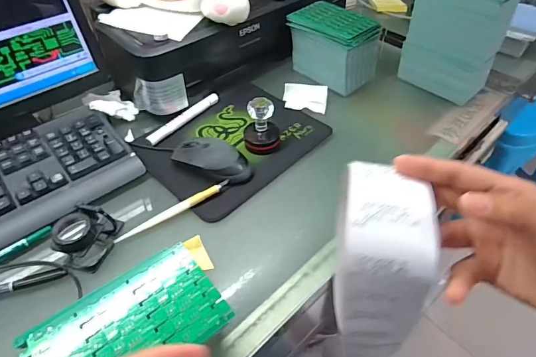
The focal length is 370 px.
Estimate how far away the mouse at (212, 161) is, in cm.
50.4
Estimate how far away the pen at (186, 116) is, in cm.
58.8
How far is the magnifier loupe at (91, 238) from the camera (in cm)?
40.8
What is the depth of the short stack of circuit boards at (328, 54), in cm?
66.3
